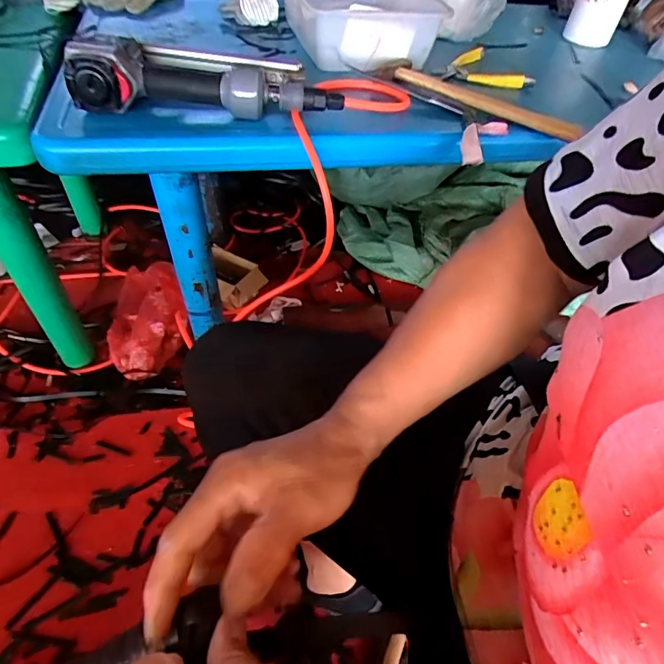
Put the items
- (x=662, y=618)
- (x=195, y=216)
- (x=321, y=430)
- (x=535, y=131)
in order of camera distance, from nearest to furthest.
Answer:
(x=662, y=618)
(x=321, y=430)
(x=535, y=131)
(x=195, y=216)

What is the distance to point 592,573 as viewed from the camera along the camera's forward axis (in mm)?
168

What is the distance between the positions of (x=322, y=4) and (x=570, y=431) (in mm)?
911

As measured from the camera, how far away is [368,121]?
548 millimetres

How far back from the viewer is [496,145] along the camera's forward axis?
0.56 m

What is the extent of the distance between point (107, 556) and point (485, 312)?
2.184 feet

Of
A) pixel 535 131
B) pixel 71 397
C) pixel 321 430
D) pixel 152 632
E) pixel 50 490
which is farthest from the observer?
pixel 71 397

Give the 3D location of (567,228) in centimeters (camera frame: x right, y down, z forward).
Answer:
(13.4, -5.9, 25.6)

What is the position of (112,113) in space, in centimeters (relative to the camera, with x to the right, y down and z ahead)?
(-23.4, -23.4, 48.3)

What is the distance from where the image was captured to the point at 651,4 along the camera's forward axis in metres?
0.92

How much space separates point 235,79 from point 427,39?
30.7cm

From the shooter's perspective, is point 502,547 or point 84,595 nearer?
point 502,547

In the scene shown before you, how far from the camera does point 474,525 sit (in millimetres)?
259

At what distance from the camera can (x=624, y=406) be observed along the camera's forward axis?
162mm

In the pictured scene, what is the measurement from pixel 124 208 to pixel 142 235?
0.253 ft

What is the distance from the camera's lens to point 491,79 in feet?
2.16

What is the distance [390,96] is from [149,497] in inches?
27.25

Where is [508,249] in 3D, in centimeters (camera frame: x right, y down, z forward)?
(10.8, -5.1, 27.6)

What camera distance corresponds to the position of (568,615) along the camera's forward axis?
0.559 feet

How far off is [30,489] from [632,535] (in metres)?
0.83

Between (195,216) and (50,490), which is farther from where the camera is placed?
(50,490)

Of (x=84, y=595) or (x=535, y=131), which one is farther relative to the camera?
(x=84, y=595)

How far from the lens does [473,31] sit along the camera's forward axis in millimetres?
775
